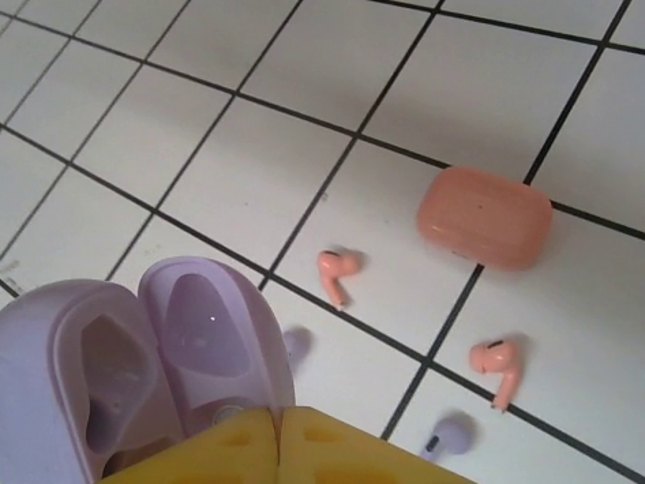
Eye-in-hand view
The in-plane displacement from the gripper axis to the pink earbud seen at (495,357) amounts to 3.9 inches to the right and 3.2 inches down.
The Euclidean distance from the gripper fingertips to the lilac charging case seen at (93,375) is 1.3 inches.
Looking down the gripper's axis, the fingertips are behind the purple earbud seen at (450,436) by 4.3 inches.
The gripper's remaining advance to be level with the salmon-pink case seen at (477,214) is 6.7 inches.
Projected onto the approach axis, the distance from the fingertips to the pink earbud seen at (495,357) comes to 4.8 inches.
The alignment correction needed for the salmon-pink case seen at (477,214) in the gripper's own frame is 3.9 inches to the right and 1.2 inches down.
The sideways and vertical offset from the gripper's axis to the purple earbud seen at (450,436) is 3.1 inches to the right and 4.4 inches down.
